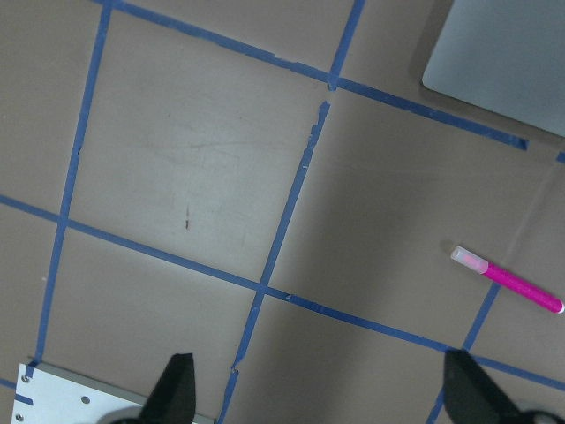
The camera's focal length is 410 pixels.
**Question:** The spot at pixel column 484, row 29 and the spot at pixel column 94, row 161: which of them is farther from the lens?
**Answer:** the spot at pixel column 94, row 161

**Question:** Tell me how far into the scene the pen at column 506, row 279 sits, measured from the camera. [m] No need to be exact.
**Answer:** about 0.44 m

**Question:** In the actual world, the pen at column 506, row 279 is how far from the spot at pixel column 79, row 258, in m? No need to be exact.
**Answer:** about 0.48 m

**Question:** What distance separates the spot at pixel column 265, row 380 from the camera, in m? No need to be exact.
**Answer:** about 0.50 m

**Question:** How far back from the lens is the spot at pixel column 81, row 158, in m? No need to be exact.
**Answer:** about 0.45 m

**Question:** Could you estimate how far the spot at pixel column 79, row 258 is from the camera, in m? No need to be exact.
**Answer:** about 0.48 m

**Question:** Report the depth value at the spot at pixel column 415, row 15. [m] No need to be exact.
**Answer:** about 0.39 m

